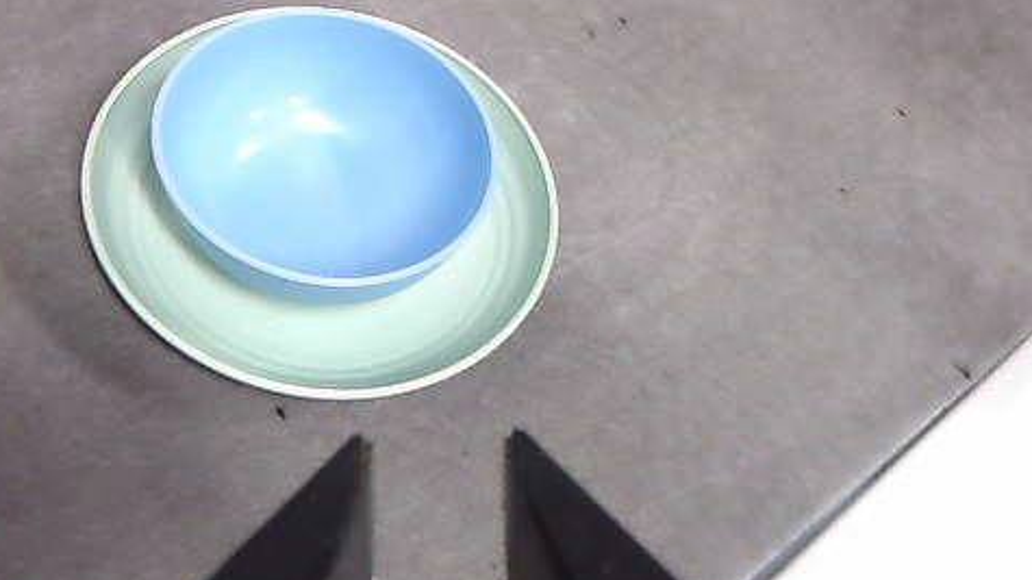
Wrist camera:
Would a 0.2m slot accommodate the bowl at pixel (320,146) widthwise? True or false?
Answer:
True.
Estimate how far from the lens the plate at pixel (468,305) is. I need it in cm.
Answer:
Approximately 41.2cm.
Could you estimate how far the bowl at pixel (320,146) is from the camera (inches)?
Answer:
Approximately 17.6in.
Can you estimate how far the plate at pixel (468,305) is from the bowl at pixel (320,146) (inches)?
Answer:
Approximately 4.0in.
